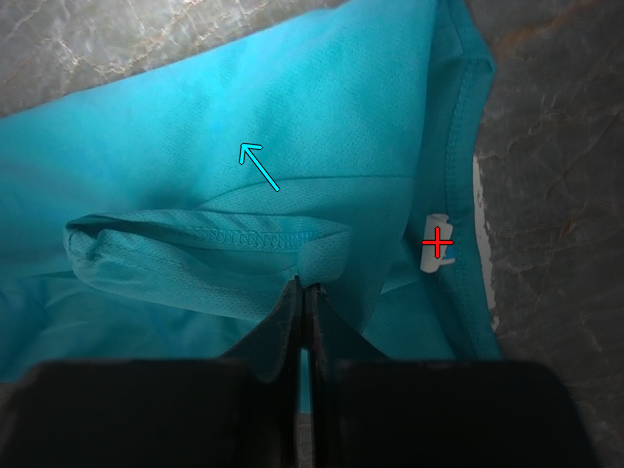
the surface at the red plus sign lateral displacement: right 65 millimetres
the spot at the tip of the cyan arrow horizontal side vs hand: left
